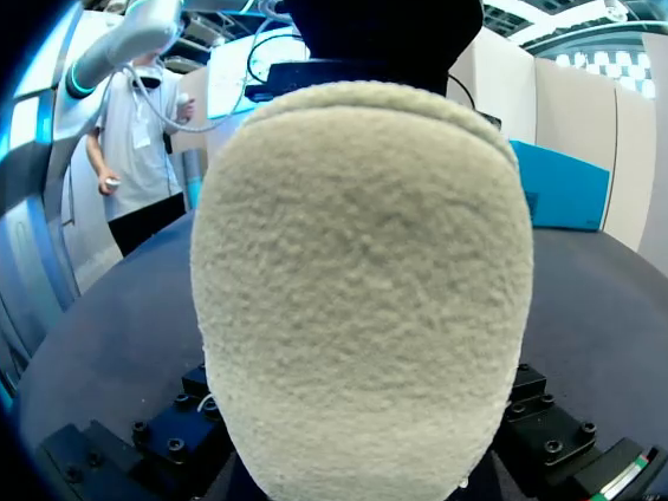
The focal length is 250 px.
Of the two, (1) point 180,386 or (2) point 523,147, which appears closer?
(1) point 180,386

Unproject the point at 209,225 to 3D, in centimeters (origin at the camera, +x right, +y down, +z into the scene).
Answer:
(-2.5, -0.5, 4.6)

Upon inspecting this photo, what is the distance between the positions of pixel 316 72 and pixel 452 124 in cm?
9.8

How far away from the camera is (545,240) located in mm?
275

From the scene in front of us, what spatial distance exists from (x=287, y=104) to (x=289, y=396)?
0.057 meters

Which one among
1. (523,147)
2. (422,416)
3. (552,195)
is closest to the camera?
(422,416)

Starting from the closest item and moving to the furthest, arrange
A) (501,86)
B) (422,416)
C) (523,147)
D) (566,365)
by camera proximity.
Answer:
(422,416), (566,365), (523,147), (501,86)

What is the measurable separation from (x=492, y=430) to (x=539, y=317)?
16.1 cm

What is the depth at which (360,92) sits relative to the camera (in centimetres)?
4.0

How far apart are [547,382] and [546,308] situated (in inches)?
3.32

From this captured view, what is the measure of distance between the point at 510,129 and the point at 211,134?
2436mm

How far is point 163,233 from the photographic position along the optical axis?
407 millimetres

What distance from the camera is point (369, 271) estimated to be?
0.128 ft

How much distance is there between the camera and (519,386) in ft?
0.170

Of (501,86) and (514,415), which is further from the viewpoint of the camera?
(501,86)

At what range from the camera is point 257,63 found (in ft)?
4.519

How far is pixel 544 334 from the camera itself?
126 millimetres

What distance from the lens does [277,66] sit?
0.327ft

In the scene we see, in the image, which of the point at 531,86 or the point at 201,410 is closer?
the point at 201,410

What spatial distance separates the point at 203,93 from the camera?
1.633 meters

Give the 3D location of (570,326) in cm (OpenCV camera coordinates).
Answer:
(18.7, 6.0, 12.5)

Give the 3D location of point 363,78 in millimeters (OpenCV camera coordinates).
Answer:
(12, -85, 101)

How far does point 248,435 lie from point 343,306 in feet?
0.142
